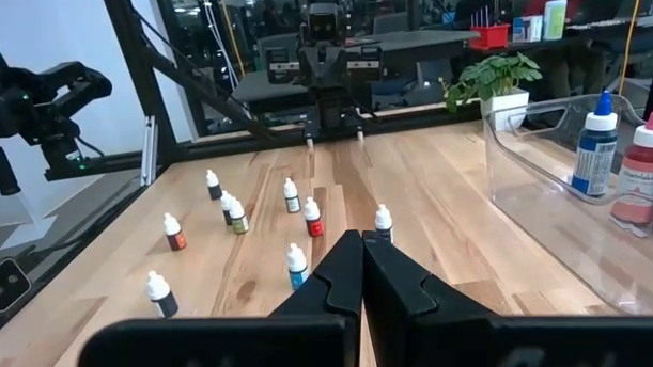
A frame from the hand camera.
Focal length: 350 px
### The surface at (x=429, y=232) or the surface at (x=366, y=268), farther from camera?
Checking the surface at (x=429, y=232) against the surface at (x=366, y=268), the farther from the camera turns out to be the surface at (x=429, y=232).

### The surface at (x=195, y=160) or the surface at (x=609, y=48), farther from camera?
Checking the surface at (x=195, y=160) against the surface at (x=609, y=48), the farther from the camera turns out to be the surface at (x=609, y=48).

### The surface at (x=578, y=47) or the surface at (x=286, y=351), farther from camera?
Checking the surface at (x=578, y=47) against the surface at (x=286, y=351), the farther from the camera turns out to be the surface at (x=578, y=47).

